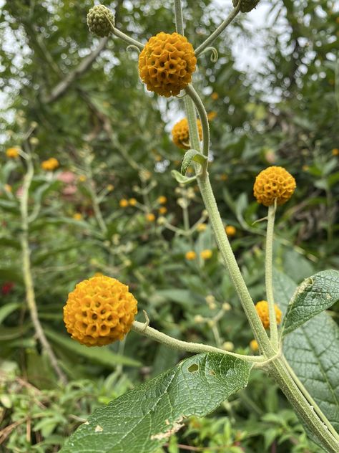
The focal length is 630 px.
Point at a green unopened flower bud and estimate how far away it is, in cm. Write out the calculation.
Location: (100, 21)
Endpoints: (97, 5), (103, 36)
Span in the image = sqrt((103 - 97)^2 + (36 - 5)^2) = 32 px
True span ≈ 1.1 cm
Depth = focal length * true span / span in the image = 630 * 1.1 / 32 = 21.7 cm
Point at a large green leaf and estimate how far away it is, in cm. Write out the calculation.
Location: (91, 352)
Endpoints: (44, 332), (139, 365)
Span in the image = sqrt((139 - 44)^2 + (365 - 332)^2) = 101 px
True span ≈ 6.1 cm
Depth = focal length * true span / span in the image = 630 * 6.1 / 101 = 38.0 cm
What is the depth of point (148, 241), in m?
0.508
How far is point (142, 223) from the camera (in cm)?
48.9
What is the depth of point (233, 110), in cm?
57.3
